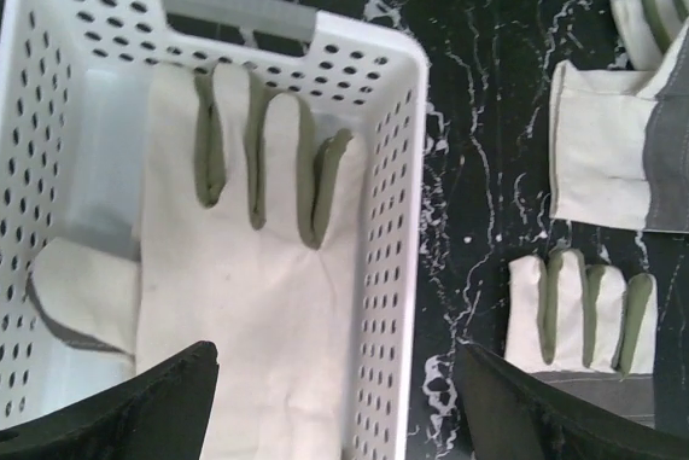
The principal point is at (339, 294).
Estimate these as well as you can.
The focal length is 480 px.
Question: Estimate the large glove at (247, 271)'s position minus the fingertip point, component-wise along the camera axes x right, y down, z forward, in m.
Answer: (-0.056, -0.033, 0.147)

